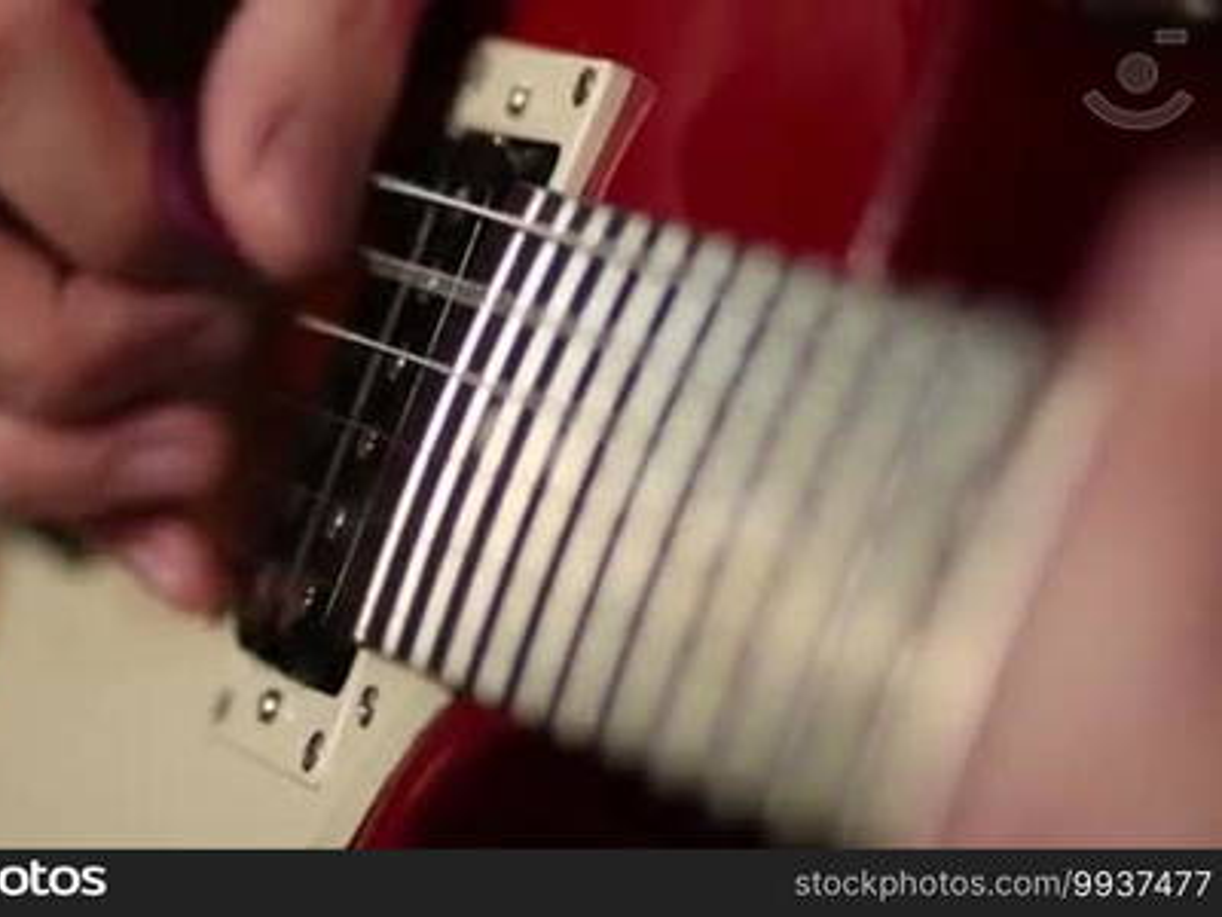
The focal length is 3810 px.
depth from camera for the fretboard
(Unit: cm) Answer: about 43.4 cm
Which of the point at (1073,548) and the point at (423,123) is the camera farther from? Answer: the point at (423,123)
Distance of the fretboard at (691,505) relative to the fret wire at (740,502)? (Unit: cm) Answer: about 0.8 cm
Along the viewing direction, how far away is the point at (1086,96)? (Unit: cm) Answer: about 44.7 cm
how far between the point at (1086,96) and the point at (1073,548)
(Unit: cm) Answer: about 8.5 cm
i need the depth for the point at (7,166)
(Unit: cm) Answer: about 52.5 cm
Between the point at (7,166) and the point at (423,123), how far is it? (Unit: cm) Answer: about 5.8 cm
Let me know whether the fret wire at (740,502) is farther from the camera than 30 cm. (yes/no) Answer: yes
